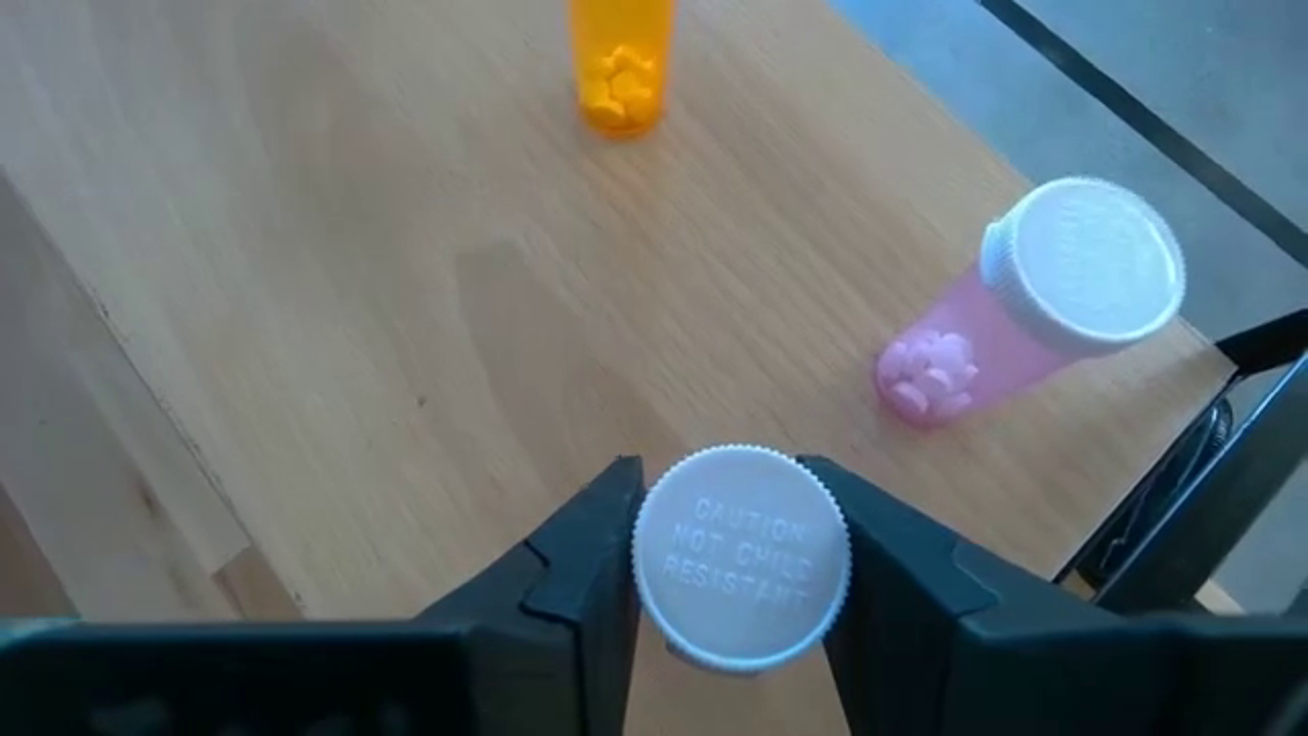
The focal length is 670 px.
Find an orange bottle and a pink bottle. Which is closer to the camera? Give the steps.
Orange bottle: at (620, 60), depth ≈ 14.8 cm
Pink bottle: at (1033, 307), depth ≈ 9.4 cm
Compare the depths: 9.4 < 14.8
Closer to the camera: pink bottle
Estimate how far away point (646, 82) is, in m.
0.15
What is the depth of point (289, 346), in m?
0.15
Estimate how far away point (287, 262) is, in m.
0.15
